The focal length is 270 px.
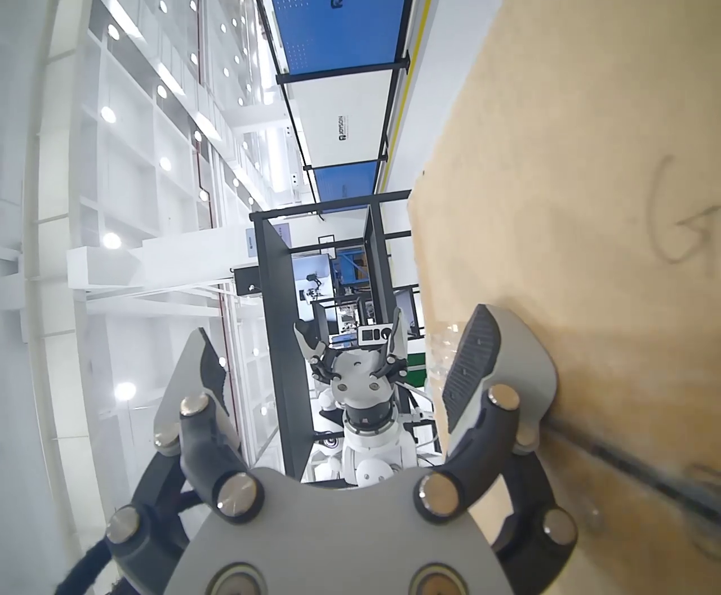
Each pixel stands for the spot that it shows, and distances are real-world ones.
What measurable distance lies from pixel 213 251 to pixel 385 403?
3.81 metres

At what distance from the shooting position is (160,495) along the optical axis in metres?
0.07

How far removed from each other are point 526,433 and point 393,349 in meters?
0.22

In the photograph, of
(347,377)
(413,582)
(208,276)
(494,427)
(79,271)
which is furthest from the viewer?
(208,276)

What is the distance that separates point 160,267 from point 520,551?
4.31m

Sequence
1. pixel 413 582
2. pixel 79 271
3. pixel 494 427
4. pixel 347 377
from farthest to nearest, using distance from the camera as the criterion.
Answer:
pixel 79 271 > pixel 347 377 > pixel 494 427 > pixel 413 582

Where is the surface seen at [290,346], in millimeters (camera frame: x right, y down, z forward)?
(-196, 145, 854)

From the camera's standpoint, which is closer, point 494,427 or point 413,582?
point 413,582

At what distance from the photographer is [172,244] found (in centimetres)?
350.1

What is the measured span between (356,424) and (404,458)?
0.08 m

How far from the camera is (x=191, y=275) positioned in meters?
3.55

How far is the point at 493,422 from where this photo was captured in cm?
7.0

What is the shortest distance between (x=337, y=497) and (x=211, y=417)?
44mm

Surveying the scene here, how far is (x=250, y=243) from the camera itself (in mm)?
3608

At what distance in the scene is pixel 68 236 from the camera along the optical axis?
2461mm

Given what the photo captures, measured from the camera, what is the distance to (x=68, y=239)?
2464 millimetres

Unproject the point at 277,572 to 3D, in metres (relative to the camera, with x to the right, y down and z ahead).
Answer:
(-0.014, 0.049, 0.048)

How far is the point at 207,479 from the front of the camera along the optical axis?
65 mm

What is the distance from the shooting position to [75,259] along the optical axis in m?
2.49

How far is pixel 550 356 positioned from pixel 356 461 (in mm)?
353

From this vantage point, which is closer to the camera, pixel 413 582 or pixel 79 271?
pixel 413 582

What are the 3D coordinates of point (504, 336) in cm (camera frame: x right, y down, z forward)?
(4.6, 1.1, 8.3)

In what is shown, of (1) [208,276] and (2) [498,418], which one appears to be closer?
(2) [498,418]
